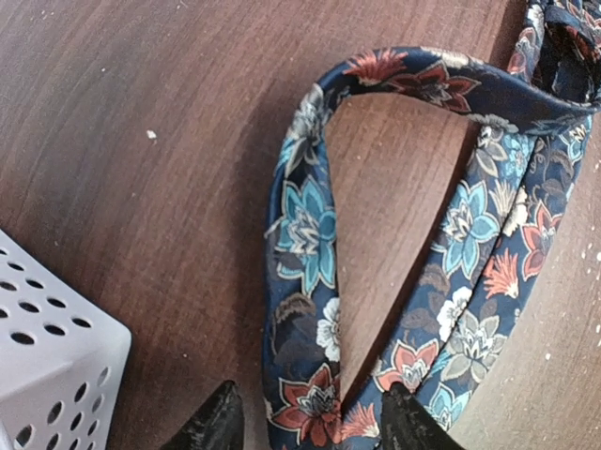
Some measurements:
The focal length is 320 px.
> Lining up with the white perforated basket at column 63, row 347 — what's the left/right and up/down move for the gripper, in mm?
77mm left and 24mm up
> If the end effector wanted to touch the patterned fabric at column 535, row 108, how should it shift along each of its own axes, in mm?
86mm right, 92mm up and 43mm forward
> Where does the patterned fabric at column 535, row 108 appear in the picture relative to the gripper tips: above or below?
above
